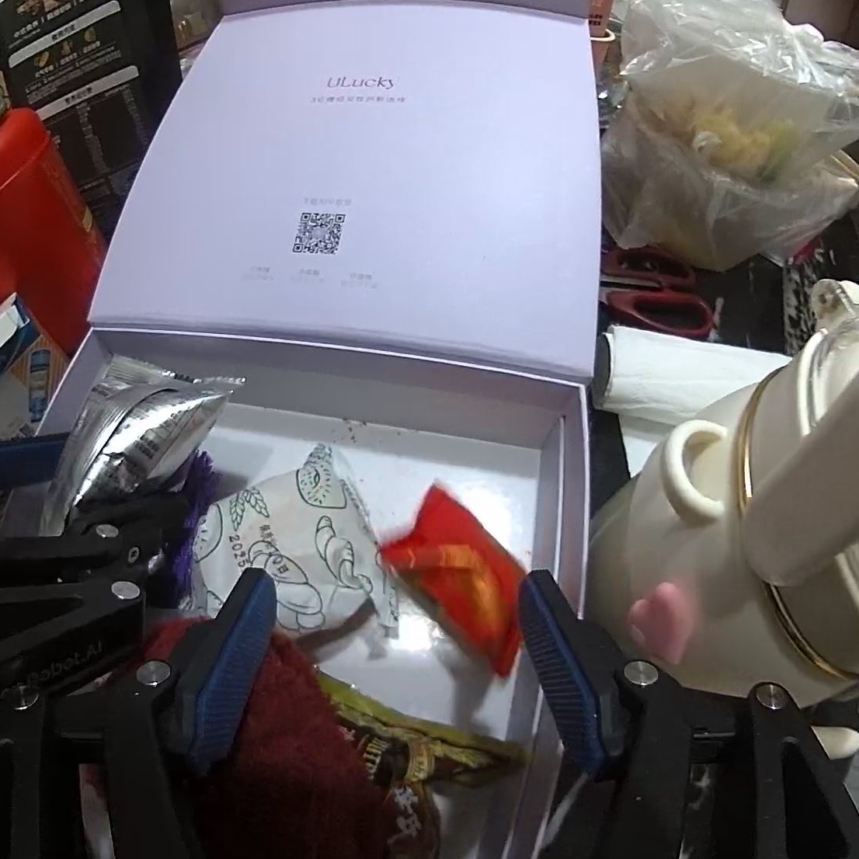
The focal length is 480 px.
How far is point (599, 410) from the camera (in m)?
0.22
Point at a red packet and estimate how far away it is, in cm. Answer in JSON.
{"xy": [447, 555], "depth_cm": 16.2}
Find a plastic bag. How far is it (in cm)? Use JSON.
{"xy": [663, 197], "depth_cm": 23.3}
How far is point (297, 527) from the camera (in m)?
0.16
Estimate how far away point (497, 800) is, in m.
0.14
